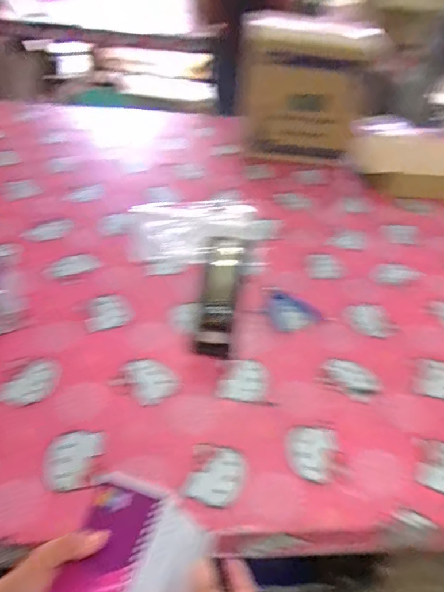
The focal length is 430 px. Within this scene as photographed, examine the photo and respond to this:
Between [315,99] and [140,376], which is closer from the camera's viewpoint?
[140,376]

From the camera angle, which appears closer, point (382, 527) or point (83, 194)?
point (382, 527)

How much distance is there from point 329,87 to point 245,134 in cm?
23.4

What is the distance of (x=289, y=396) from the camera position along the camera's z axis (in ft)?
2.130

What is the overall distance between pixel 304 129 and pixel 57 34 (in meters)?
1.538

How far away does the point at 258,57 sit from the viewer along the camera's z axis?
1.006 m

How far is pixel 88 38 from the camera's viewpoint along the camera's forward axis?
1937mm

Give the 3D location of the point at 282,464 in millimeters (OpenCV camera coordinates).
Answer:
(81, 228, 575)

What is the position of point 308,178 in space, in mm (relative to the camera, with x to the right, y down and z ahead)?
(223, -302, 1094)

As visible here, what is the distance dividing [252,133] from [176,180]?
24.5 cm

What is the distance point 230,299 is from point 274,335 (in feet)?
0.373

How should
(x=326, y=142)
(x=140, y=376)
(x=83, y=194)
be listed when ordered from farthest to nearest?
(x=326, y=142) > (x=83, y=194) > (x=140, y=376)

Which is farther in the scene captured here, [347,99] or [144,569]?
[347,99]

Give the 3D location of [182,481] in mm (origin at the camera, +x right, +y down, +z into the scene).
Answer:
(-51, 239, 548)

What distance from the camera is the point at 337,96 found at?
106.8 cm

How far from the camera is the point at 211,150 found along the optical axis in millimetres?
1184

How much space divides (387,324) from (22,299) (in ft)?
2.139

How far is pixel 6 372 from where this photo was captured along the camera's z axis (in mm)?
630

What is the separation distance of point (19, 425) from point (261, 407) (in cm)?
34.0

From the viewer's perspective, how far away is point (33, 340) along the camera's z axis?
676 millimetres

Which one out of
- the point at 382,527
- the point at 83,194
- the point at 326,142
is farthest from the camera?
the point at 326,142

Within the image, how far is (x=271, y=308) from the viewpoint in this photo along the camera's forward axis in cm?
76.6

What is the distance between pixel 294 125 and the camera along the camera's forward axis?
110.0cm
